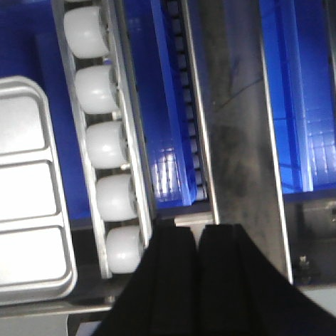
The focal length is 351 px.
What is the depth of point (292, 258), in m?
0.230
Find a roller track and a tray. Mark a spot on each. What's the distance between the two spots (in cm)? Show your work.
Roller track: pixel (104, 144), depth ≈ 22.0 cm
Tray: pixel (8, 193), depth ≈ 22.9 cm
Difference in the image plane ≈ 7.1 cm
Depth difference = 22.9 - 22.0 = 0.9 cm
Total distance = √(difference in the image plane² + depth difference²) = √(7.1² + 0.9²) = 7.2 cm
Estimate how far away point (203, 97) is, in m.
0.223
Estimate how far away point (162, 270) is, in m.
0.092
